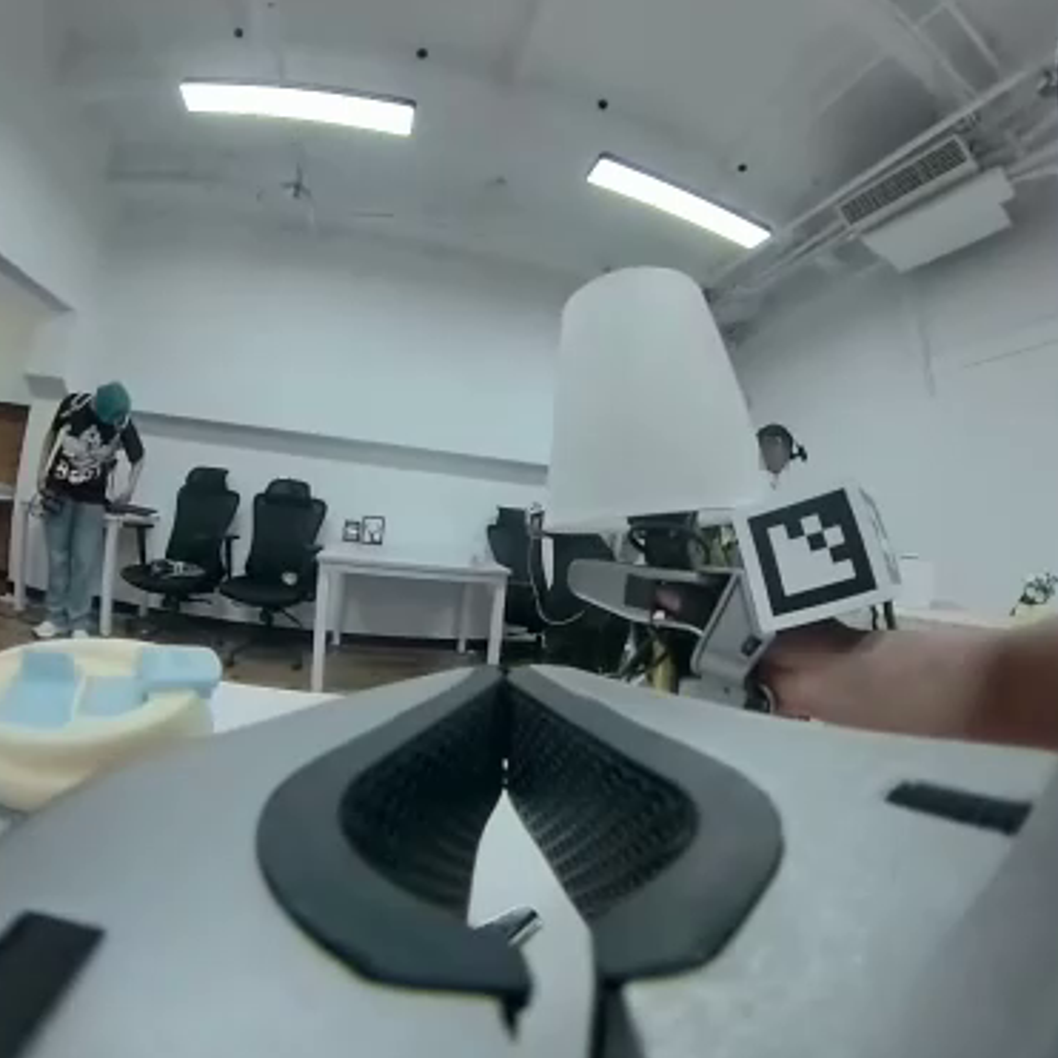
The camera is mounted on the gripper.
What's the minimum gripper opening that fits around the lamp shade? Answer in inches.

4.7 in

